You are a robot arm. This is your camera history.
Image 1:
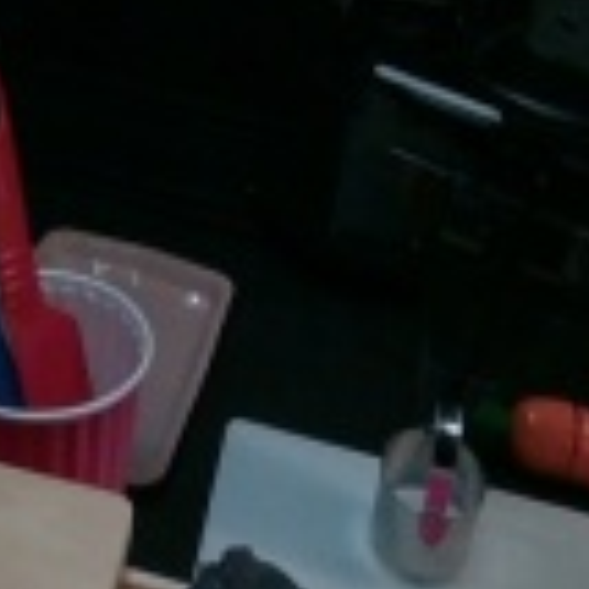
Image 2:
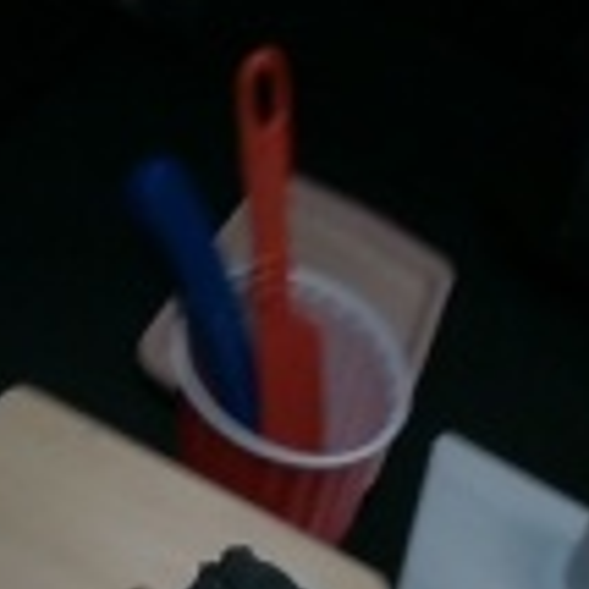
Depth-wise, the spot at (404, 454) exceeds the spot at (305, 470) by 206 mm.
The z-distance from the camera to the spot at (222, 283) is 366 mm.
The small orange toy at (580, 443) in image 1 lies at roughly 587 mm from the camera.
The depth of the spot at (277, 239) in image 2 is 392 mm.
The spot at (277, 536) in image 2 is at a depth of 306 mm.
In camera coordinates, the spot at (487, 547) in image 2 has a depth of 507 mm.
